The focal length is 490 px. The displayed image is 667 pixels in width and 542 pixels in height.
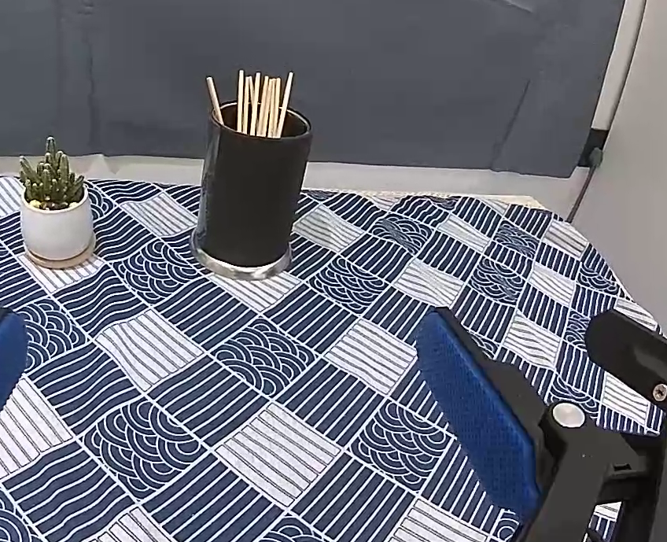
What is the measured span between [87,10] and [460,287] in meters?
0.589

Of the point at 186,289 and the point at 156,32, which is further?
the point at 156,32

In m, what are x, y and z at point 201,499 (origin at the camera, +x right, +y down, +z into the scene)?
(-0.085, 0.171, 0.320)

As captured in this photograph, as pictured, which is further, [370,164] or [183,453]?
[370,164]

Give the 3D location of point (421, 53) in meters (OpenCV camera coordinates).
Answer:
(0.147, -0.320, 0.679)

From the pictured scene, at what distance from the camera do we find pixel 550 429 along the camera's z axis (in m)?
0.081

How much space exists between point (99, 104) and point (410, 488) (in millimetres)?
594

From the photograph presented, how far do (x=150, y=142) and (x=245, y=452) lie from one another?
473mm

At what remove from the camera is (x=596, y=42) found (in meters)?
0.776

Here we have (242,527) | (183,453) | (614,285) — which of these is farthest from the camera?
(614,285)

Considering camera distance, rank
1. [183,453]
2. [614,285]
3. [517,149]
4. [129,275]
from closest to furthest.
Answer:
[183,453], [129,275], [614,285], [517,149]

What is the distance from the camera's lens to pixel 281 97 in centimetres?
50.3

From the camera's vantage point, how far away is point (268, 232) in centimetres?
50.2

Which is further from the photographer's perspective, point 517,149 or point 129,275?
point 517,149

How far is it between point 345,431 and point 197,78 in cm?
48.3

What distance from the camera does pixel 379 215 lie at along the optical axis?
682 mm

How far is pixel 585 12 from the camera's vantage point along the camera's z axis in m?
0.724

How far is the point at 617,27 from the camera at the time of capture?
769mm

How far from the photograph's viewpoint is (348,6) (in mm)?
596

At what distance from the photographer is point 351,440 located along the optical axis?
397mm

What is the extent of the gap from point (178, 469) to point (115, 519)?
2.51 inches

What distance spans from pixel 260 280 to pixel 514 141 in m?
0.593

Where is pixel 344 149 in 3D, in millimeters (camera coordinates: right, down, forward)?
(19, -190, 750)
